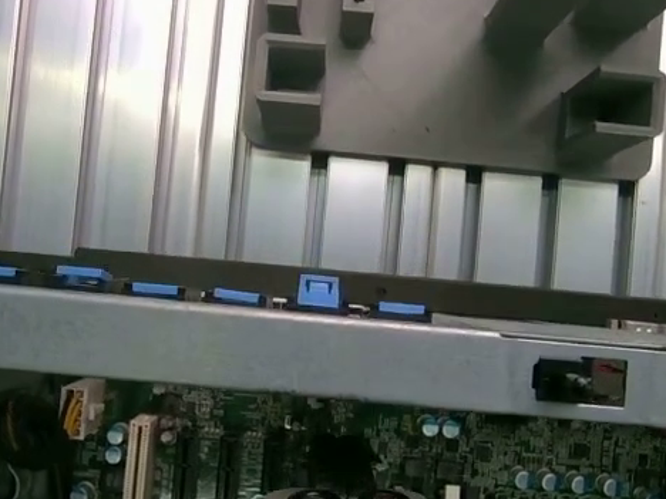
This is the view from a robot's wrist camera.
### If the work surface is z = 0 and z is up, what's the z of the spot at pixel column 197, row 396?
1.8 cm

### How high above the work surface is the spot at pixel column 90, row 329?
16.8 cm

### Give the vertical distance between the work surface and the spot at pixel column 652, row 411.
16.9 cm

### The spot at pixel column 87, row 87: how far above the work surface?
0.0 cm

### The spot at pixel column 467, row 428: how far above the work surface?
2.0 cm

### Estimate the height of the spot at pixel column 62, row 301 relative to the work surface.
16.8 cm

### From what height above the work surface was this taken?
28.5 cm

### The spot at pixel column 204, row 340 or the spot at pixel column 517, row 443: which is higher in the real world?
The spot at pixel column 204, row 340

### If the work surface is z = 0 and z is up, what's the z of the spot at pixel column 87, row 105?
0.0 cm

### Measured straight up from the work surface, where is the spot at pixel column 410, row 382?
16.9 cm

